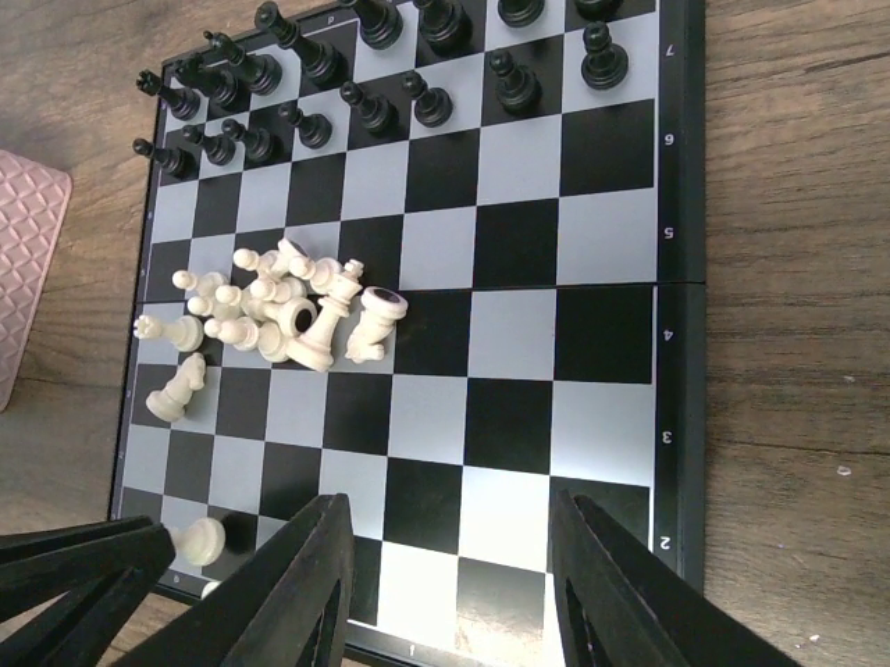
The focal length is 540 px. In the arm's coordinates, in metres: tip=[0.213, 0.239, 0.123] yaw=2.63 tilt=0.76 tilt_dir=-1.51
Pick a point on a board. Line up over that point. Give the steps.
Board: at (536, 235)
Spot straight below the gripper: (580, 483)
Offset right in the image ~ -0.013 m
Offset up in the image ~ 0.086 m
Image right, in the arm's axes = (cos(yaw), sin(yaw)) = (cos(2.63), sin(2.63)) = (-0.872, 0.490)
Image up, in the arm's axes = (-sin(yaw), cos(yaw)) = (-0.490, -0.872)
Move = offset right * image right + offset up * image up = -0.013 * (-0.872, 0.490) + 0.086 * (-0.490, -0.872) = (-0.031, -0.081) m
Goal = tip + move = (0.213, 0.239) + (-0.031, -0.081) = (0.182, 0.158) m
Distance to move = sqrt((-0.031)**2 + (-0.081)**2) = 0.087 m
Lined up to begin with (within 0.02 m)? 0.087 >= 0.02, so no
